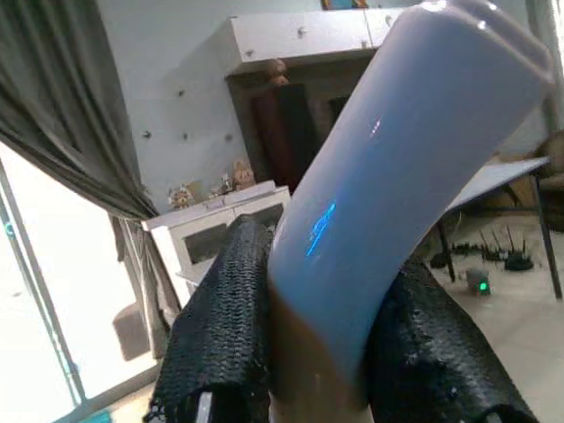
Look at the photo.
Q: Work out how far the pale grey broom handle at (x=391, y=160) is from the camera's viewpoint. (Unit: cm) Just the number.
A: 6.3
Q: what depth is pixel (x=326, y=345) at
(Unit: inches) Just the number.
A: 2.7
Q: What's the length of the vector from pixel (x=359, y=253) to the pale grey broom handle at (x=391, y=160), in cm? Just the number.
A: 1.6
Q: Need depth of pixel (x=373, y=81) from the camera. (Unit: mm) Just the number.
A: 68
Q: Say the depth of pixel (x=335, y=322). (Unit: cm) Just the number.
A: 6.7
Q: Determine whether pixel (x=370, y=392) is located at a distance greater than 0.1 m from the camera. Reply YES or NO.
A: NO
